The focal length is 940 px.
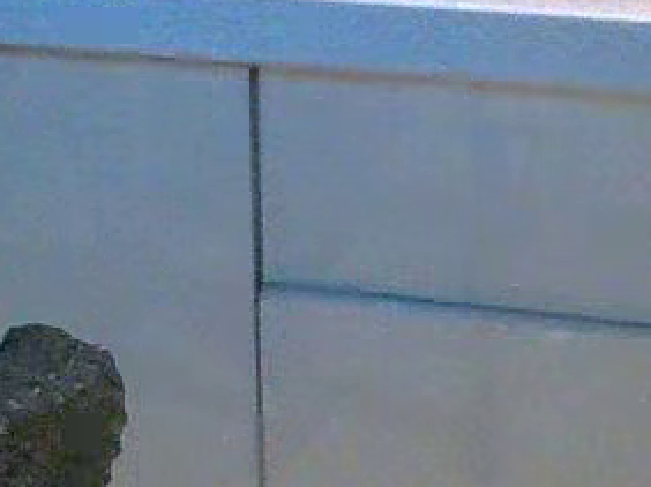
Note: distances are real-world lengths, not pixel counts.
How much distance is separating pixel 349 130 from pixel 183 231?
0.388ft

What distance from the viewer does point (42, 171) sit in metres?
0.54

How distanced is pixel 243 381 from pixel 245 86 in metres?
0.19

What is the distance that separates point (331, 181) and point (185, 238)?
0.10 meters

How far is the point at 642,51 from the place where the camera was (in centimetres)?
43.4

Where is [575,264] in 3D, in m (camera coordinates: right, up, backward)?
(0.133, -0.011, -0.490)

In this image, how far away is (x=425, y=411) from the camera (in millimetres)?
551

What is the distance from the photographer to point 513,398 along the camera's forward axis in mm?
534

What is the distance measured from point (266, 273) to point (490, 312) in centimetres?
13.0

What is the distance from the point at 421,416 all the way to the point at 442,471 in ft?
0.14

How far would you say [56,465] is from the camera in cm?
8.5

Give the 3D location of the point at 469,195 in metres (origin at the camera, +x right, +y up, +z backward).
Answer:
(0.076, 0.025, -0.487)

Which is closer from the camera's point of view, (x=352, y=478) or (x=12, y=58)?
(x=12, y=58)

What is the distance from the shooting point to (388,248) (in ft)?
1.68

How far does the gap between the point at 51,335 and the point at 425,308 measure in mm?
432

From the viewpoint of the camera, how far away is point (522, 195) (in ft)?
1.58

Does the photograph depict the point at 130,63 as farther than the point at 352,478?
No

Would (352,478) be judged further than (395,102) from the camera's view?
Yes

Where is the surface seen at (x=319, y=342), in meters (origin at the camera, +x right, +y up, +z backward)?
(-0.003, -0.059, -0.545)

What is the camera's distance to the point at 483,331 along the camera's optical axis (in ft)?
1.70

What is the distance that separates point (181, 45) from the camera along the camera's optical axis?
479 mm
